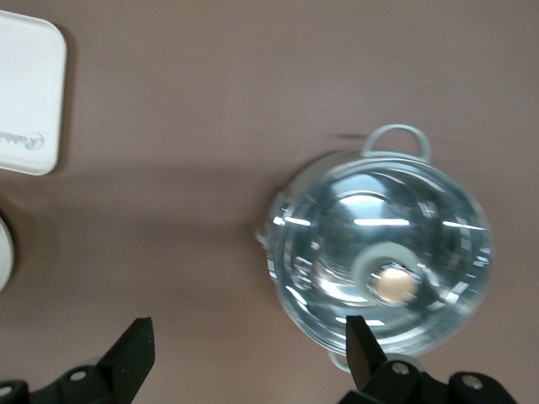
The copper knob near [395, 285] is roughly 3.9 centimetres across.
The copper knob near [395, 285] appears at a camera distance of 31.7 centimetres.
